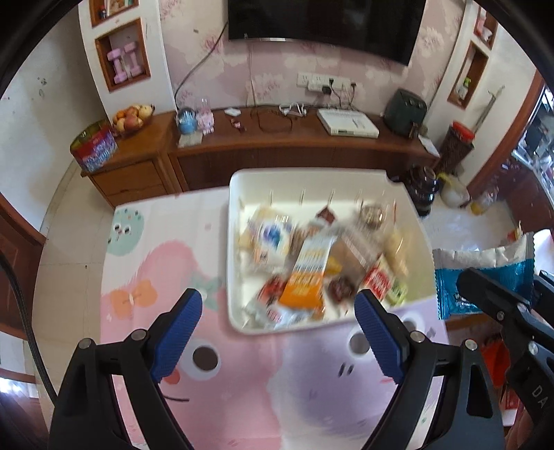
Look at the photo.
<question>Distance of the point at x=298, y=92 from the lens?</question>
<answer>approximately 109.3 centimeters</answer>
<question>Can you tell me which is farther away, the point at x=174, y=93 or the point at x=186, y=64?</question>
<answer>the point at x=174, y=93</answer>
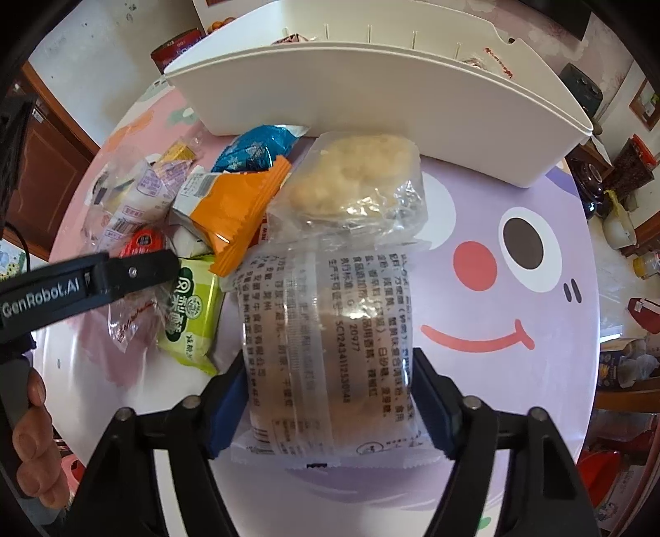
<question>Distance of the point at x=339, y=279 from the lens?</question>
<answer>approximately 9.6 centimeters</answer>
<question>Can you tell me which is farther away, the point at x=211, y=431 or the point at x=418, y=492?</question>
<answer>the point at x=418, y=492</answer>
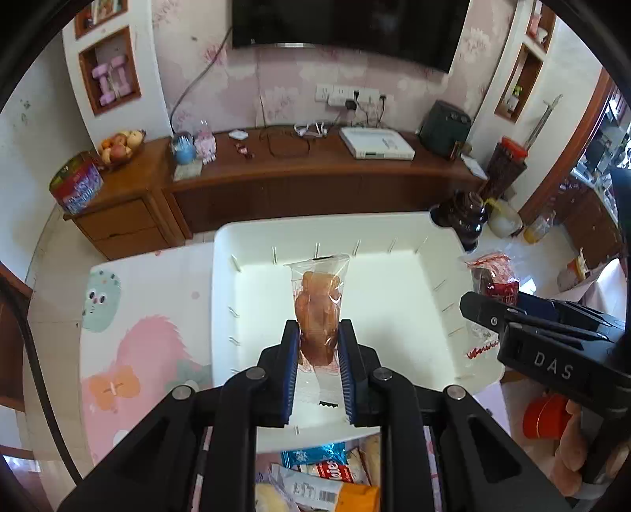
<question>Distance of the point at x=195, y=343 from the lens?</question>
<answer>approximately 27.8 centimeters</answer>
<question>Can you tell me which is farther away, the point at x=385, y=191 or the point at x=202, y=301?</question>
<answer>the point at x=385, y=191</answer>
